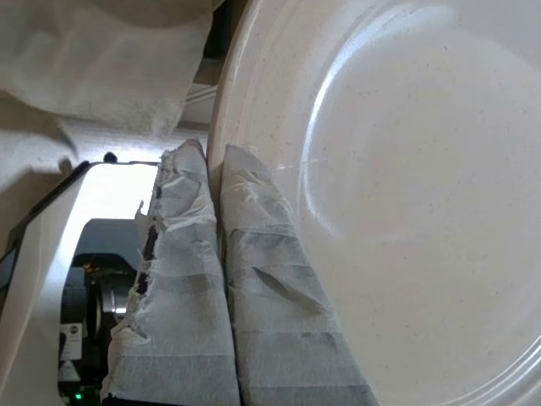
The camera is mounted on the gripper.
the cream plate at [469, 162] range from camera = 193 mm
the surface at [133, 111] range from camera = 750 mm
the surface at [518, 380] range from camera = 214 mm
